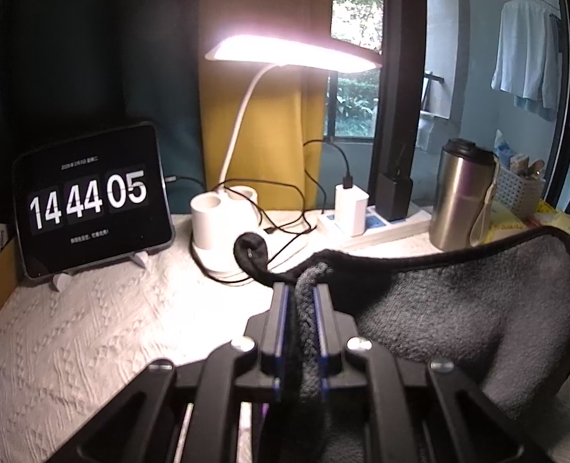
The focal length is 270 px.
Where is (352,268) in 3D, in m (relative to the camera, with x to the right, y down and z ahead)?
(0.035, 0.020, 0.138)

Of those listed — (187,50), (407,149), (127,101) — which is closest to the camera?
(187,50)

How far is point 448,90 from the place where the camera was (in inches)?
66.56

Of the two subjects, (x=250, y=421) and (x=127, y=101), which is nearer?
(x=250, y=421)

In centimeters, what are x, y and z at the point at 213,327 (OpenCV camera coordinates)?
(-7.4, 9.7, 25.6)

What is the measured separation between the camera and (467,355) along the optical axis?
0.349 feet

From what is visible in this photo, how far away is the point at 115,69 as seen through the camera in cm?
27.2

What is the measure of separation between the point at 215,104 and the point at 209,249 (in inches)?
7.53

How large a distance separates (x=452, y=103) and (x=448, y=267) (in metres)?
2.27

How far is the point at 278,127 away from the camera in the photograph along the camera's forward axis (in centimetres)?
32.9

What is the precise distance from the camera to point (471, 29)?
1.31 m

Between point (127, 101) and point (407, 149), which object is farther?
point (407, 149)

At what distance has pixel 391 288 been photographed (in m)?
0.14

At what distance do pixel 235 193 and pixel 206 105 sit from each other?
0.12 metres

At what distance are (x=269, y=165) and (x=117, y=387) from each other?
0.33 metres

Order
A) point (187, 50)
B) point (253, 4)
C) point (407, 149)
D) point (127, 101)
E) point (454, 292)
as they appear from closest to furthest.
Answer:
point (454, 292) → point (253, 4) → point (187, 50) → point (127, 101) → point (407, 149)

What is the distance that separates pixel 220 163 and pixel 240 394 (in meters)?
0.34

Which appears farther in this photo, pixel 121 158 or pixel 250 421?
pixel 121 158

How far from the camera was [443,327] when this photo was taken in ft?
0.39

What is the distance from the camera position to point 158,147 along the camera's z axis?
35.6 centimetres

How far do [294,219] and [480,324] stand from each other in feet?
1.11

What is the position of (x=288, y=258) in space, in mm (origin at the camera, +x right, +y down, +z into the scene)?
(4, 36, 356)

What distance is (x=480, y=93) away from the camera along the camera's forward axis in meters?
1.61
